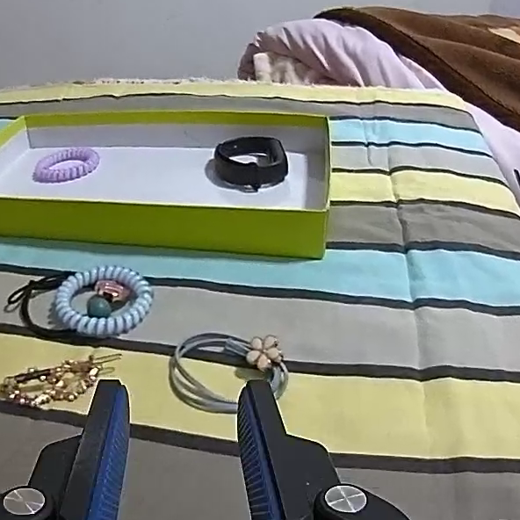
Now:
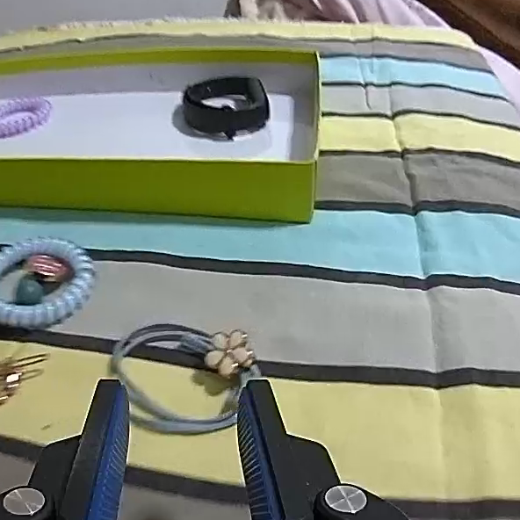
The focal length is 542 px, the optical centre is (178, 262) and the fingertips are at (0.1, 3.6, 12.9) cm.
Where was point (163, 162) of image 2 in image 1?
[200, 207]
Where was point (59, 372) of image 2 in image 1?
[130, 369]
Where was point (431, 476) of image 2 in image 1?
[419, 441]
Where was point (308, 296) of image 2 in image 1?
[322, 314]
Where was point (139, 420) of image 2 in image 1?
[196, 403]
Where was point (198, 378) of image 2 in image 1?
[240, 372]
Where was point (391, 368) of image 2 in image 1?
[386, 366]
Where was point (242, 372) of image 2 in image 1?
[274, 367]
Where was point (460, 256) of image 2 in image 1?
[442, 284]
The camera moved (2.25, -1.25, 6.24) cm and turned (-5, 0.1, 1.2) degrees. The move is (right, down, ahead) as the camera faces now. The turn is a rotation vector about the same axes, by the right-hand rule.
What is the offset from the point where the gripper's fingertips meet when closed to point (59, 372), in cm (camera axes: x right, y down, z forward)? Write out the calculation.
In image 1: (130, 369)
Lens distortion: small
With the camera's turn undone = (130, 369) rotated by (5, -0.1, -1.2) degrees = (131, 322)
Disparity in x = 131 − 59 = 72 px
Pixels from centre = 131 − 178 = -47 px
Depth = (focal length × move right − pixels from centre × move ahead) ÷ disparity = (542 × 2.25 − (-47) × 6.24) ÷ 72 = (1219.5 − (-293.28)) ÷ 72 = 1512.78 ÷ 72 = 21.0 cm
Right of the camera ≈ -4.8 cm
Down from the camera ≈ 4.4 cm
From the fingertips = (right, down, depth) − fingertips = (-4.8, 4.4, 21.0) − (0.1, 3.6, 12.9) = (-4.9, 0.8, 8.1) cm
Would closing now pinch that exact spot? no
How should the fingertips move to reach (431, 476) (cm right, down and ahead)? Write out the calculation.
In image 1: (419, 441)
Lens distortion: large, but it mostly cancels out here
With the camera's turn undone = (419, 441) rotated by (5, -0.1, -1.2) degrees = (415, 385)
Disparity in y = 385 − 476 = -91 px
Pixels from centre = 385 − 262 = 123 px
Depth = (focal length × move down − pixels from centre × move ahead) ÷ disparity = (542 × (-1.25) − 123 × 6.24) ÷ (-91) = (-677.5 − 767.52) ÷ (-91) = -1445.02 ÷ (-91) = 15.9 cm
Right of the camera ≈ 8.6 cm
Down from the camera ≈ 7.3 cm
From the fingertips = (right, down, depth) − fingertips = (8.6, 7.3, 15.9) − (0.1, 3.6, 12.9) = (8.5, 3.7, 3.0) cm
Would closing now pinch that exact spot? no
